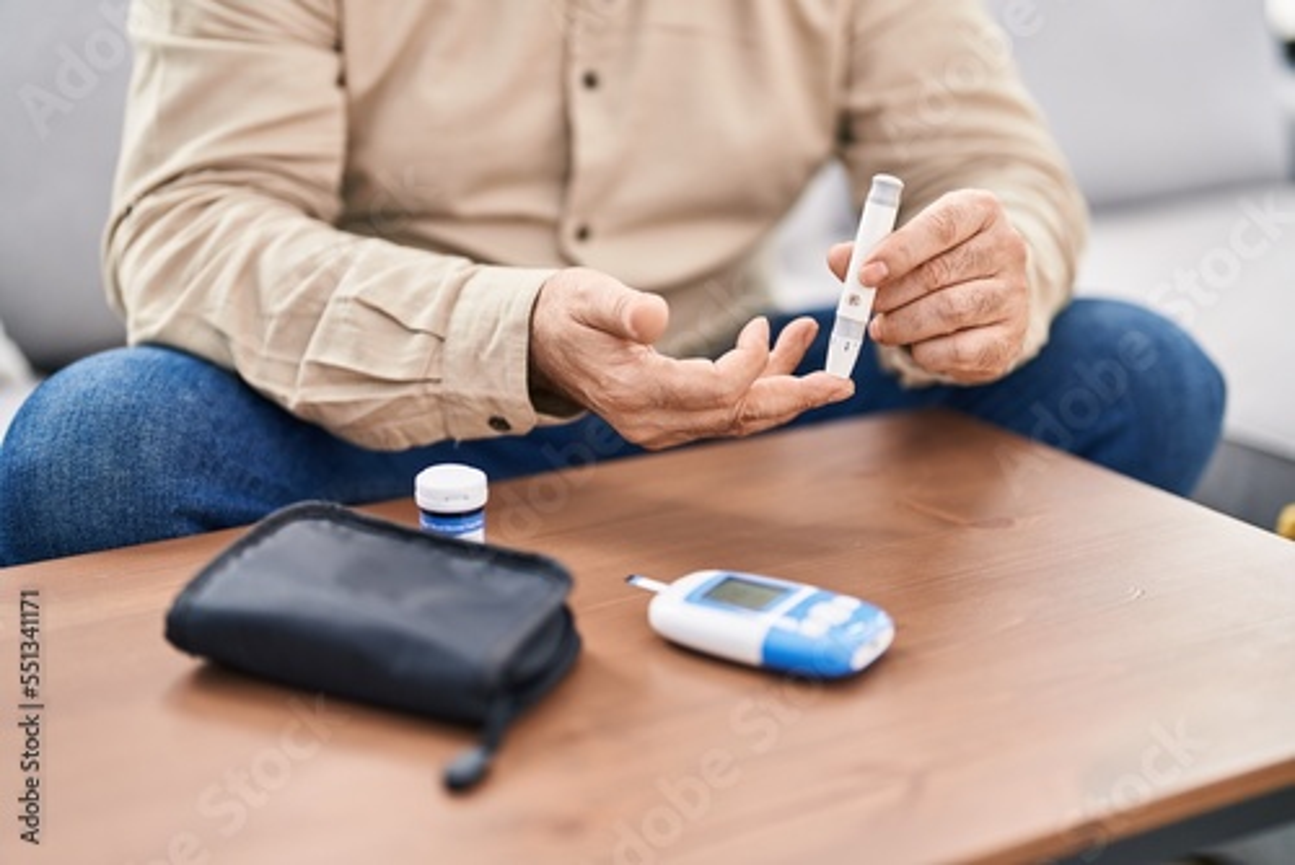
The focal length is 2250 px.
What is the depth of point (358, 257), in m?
1.107
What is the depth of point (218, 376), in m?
1.122
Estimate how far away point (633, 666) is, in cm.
90.9
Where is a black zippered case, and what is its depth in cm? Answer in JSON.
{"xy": [384, 617], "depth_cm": 87.4}
